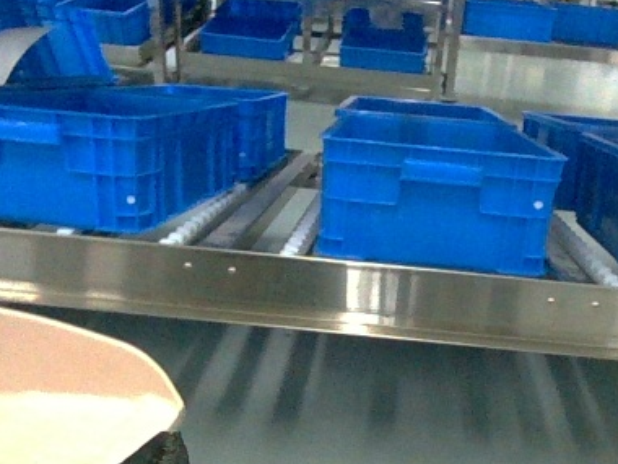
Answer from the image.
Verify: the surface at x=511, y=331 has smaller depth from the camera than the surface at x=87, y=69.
yes

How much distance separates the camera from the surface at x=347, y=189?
approximately 85.9cm

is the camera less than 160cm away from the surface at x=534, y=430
yes

